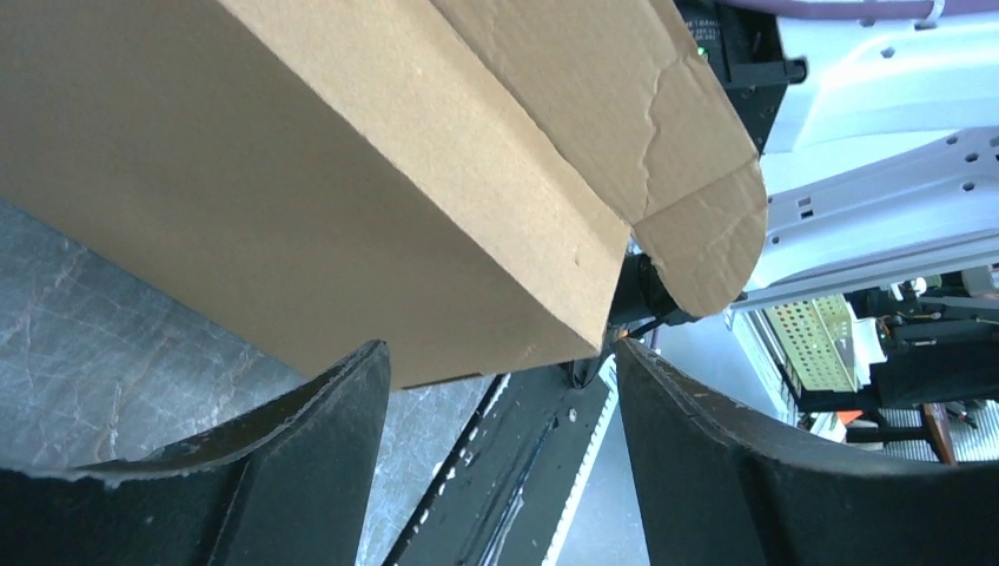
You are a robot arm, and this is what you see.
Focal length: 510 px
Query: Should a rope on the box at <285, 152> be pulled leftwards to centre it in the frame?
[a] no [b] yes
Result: [a] no
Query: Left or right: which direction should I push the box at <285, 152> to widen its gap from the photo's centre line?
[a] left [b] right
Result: [a] left
